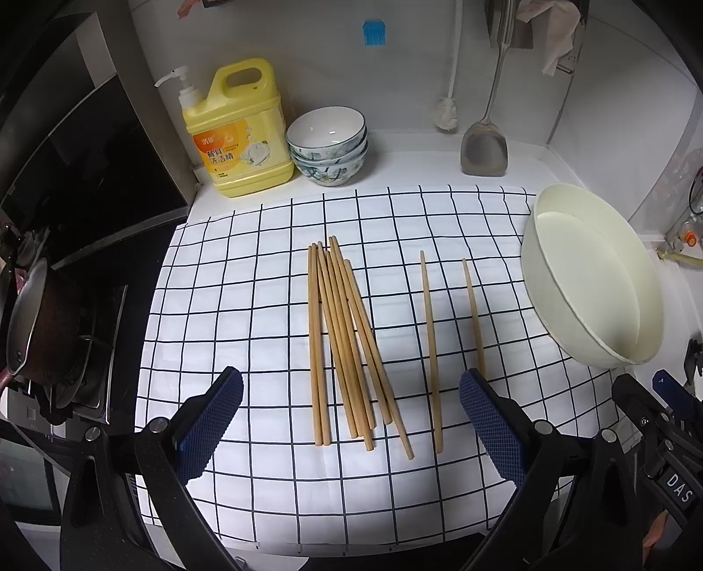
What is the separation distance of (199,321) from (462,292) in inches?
12.83

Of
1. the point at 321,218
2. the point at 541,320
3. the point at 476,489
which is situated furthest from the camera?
the point at 321,218

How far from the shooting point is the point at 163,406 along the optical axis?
0.797 feet

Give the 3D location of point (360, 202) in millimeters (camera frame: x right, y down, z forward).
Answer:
(12, -128, 363)

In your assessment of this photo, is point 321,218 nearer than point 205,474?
No

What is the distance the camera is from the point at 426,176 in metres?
0.408

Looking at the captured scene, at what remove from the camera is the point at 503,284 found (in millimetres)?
305

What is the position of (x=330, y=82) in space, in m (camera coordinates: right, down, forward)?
(-0.033, -0.325, 0.320)

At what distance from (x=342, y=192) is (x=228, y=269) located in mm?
192

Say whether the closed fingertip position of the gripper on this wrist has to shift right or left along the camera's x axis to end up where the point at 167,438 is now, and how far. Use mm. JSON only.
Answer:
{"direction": "left", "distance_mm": 56}

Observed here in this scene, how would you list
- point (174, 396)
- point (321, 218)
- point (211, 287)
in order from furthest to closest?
point (321, 218) > point (211, 287) > point (174, 396)

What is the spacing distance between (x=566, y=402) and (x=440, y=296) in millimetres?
213

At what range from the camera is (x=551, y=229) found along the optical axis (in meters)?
0.318

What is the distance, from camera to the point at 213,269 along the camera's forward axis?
33.6 cm

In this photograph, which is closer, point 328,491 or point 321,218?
point 328,491

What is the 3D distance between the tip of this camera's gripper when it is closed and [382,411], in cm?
14.4

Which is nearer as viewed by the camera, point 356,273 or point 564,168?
point 356,273

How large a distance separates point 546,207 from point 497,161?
11.7 centimetres

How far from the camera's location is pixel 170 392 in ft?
0.831

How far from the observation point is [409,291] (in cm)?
30.8

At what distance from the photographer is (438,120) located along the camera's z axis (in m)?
0.383

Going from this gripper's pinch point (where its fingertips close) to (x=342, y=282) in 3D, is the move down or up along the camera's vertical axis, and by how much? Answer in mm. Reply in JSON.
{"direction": "up", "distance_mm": 48}

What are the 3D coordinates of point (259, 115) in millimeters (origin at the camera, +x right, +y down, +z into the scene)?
(-123, -237, 286)

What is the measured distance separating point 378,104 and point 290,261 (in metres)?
0.299

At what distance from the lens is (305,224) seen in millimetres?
358

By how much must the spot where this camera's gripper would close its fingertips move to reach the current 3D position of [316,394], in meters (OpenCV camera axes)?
(-0.036, 0.066, 0.126)

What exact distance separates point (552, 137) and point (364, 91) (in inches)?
16.89
